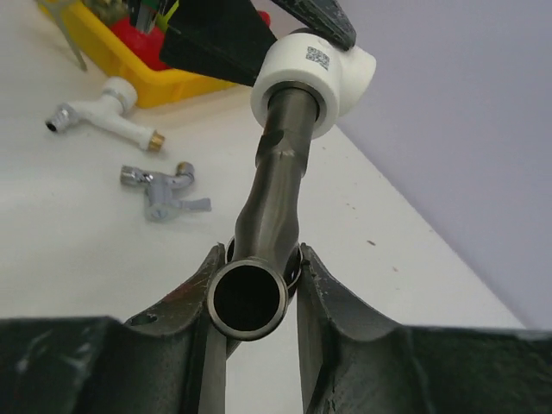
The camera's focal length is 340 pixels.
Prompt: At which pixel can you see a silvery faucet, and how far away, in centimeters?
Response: (164, 191), 35 centimeters

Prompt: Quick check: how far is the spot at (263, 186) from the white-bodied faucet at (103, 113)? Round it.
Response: About 34 centimeters apart.

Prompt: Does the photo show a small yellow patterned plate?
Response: No.

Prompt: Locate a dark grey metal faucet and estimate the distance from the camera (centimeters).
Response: (281, 172), 11 centimeters

